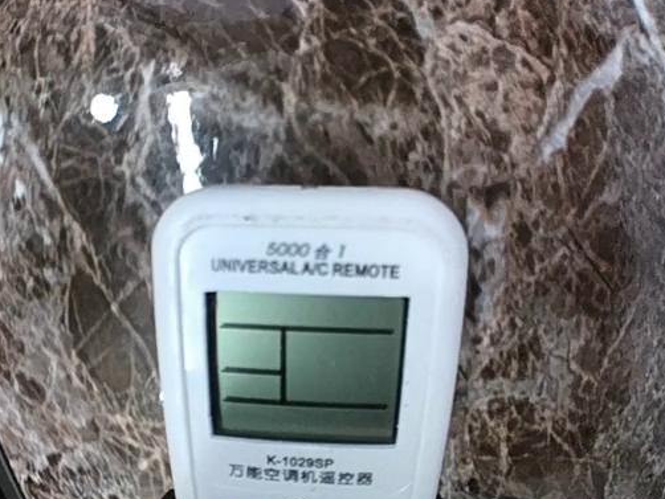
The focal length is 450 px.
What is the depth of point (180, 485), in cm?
7.4
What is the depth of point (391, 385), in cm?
6.6
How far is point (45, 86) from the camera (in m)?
0.089
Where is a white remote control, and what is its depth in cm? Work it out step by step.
Location: (309, 303)
Edges: (163, 393), (452, 393)
Apparent size = 452 − 163 = 289 px
Real size ≈ 4.6 cm
Depth = focal length × real size / apparent size = 450 × 4.6 / 289 = 7.2 cm
